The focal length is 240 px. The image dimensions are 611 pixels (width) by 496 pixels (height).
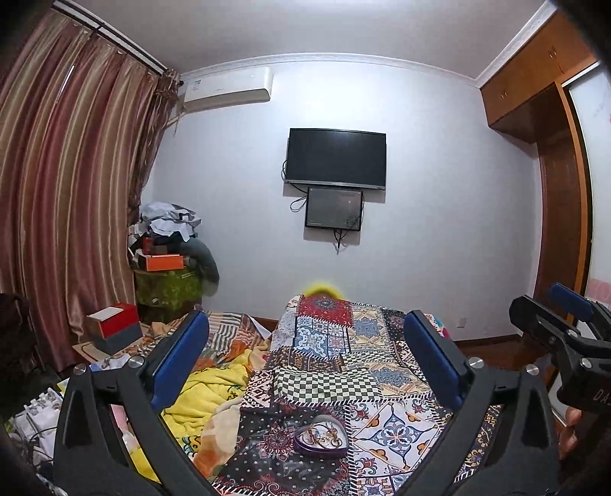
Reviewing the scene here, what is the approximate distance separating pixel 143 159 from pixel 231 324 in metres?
1.668

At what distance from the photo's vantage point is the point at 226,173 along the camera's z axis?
1.781 meters

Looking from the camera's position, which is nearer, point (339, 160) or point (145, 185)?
point (339, 160)

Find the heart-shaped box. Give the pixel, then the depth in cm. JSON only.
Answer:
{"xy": [322, 439], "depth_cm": 31.7}

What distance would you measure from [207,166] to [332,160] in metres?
1.041

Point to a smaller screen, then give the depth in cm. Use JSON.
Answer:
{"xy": [334, 208], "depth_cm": 163.2}

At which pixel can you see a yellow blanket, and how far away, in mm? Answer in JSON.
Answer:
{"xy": [214, 385], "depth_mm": 515}

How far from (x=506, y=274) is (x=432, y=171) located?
46.73 inches

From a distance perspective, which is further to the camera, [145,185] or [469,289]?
[145,185]

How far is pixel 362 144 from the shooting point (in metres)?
1.579

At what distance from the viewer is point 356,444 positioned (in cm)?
31.9

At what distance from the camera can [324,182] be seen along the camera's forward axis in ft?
5.354

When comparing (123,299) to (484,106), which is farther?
(484,106)

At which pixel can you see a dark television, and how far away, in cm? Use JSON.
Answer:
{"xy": [336, 158], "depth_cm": 161.0}

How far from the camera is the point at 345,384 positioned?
49.7 centimetres

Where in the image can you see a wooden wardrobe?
(554,153)

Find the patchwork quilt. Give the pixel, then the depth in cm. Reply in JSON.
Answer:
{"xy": [344, 363], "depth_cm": 69.6}

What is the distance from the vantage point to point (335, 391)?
46.9 centimetres

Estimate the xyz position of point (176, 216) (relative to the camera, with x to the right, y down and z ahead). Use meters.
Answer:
(-0.974, -0.217, 1.555)

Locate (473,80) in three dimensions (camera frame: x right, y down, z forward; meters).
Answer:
(1.674, -1.657, 1.443)

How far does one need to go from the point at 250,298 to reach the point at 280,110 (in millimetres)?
1572

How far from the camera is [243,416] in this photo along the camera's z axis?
15.29 inches

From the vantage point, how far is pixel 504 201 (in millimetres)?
1511
